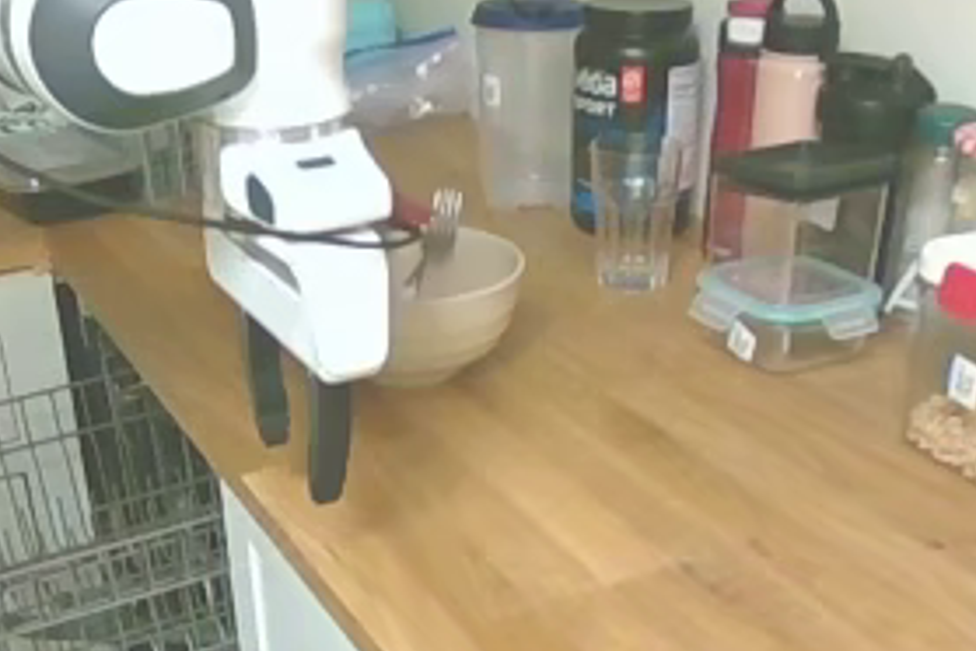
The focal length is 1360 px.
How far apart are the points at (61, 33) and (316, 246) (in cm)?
15.7
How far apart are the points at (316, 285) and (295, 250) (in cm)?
2.1
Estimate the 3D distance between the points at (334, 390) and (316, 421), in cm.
2.2
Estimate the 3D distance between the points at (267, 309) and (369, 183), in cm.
11.4
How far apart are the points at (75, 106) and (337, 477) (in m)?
0.261
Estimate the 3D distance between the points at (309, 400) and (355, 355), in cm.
6.8
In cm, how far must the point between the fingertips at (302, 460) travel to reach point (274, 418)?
4.2
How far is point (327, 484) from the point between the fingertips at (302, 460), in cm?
4.8
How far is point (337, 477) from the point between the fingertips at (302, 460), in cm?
4.9
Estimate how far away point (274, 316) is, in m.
0.778
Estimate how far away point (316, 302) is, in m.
0.705
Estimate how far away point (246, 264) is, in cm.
80.1
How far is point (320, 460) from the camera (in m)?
0.799
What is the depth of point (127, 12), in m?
0.634
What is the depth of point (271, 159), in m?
0.714
